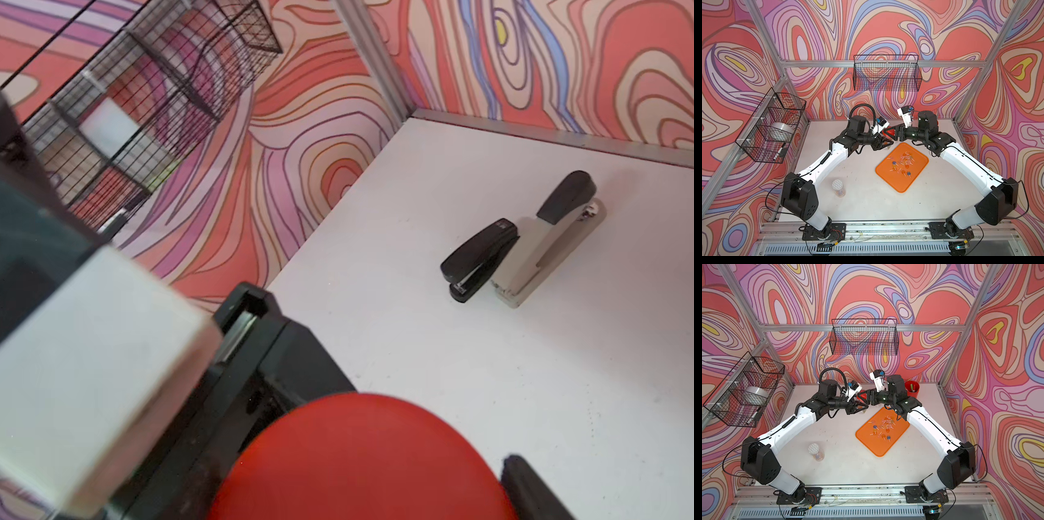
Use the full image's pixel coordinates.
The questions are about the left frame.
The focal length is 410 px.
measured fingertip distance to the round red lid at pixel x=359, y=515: 2 centimetres
